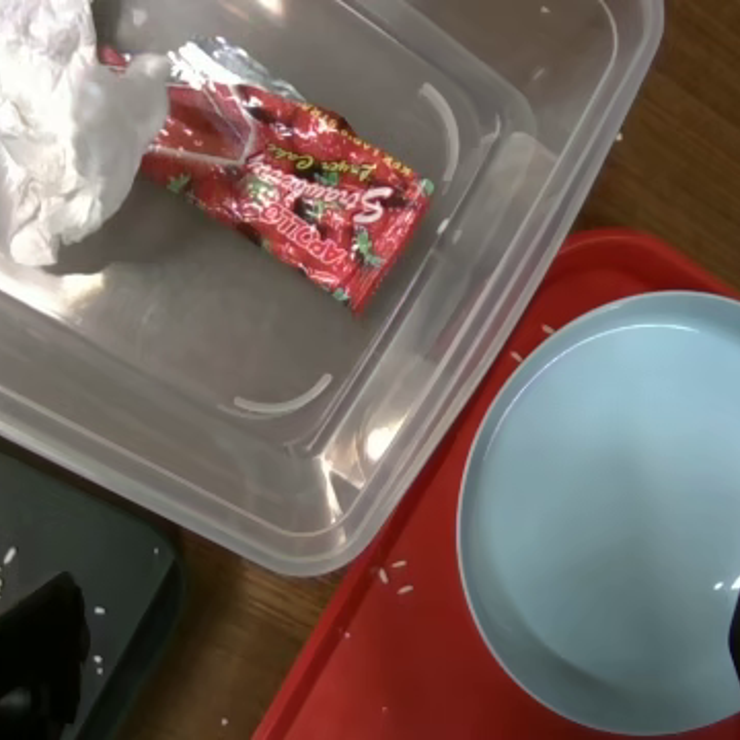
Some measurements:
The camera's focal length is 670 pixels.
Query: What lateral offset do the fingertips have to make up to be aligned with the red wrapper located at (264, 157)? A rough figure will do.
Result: 5 centimeters left, more or less.
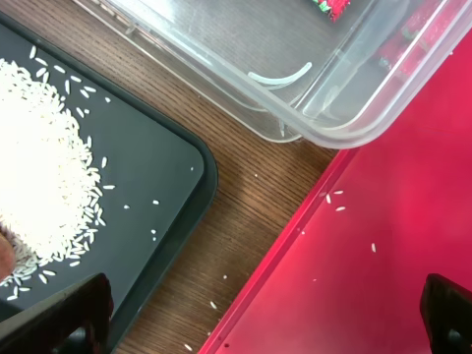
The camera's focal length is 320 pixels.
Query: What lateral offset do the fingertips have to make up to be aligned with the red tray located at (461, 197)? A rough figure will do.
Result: 13 centimeters right, more or less.
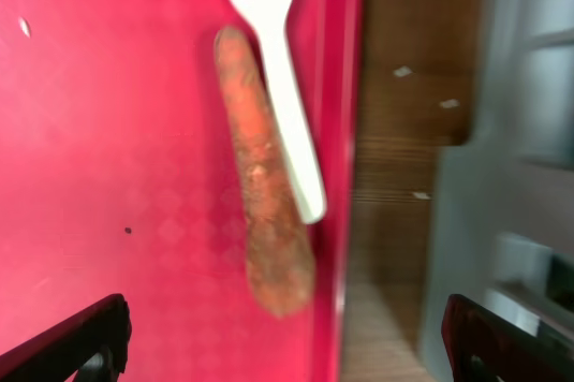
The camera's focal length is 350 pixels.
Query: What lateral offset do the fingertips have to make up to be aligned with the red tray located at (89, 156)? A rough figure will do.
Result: 10 centimeters left, more or less.
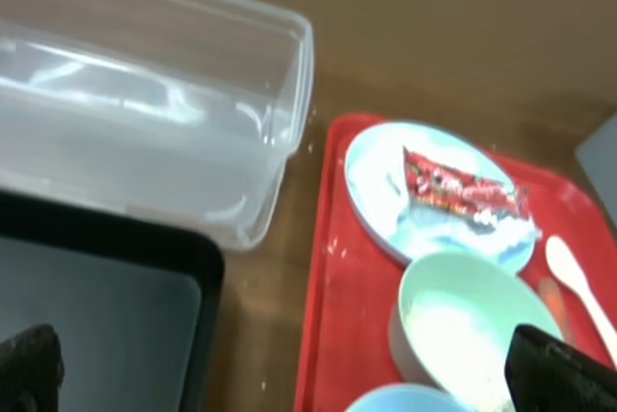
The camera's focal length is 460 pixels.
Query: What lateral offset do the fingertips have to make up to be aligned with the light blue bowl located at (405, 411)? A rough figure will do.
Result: 7 centimeters right, more or less.
